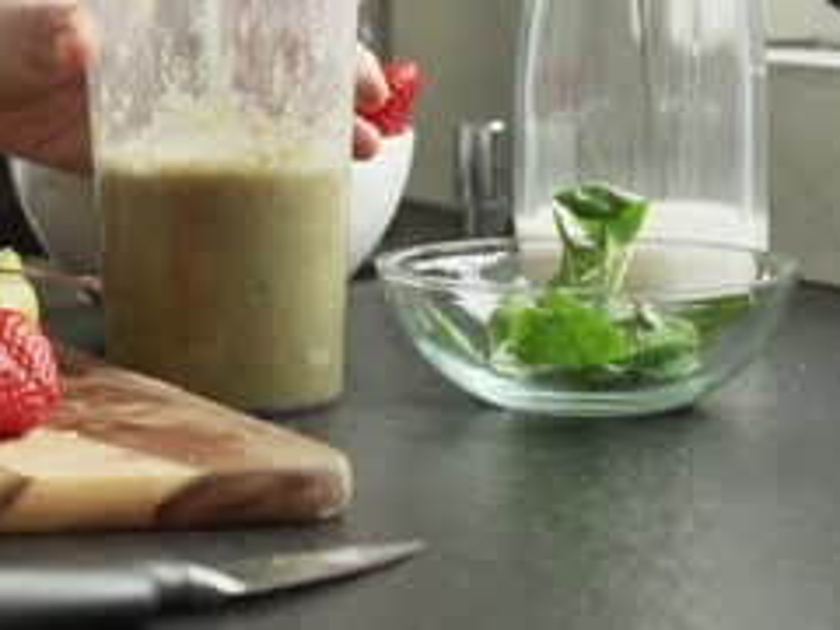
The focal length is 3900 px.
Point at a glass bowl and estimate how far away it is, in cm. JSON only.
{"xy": [586, 334], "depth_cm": 132.6}
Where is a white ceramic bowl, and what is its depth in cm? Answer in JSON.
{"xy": [82, 218], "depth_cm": 167.9}
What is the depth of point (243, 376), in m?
1.357
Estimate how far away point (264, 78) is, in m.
1.368
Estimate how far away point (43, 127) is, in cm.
150.2
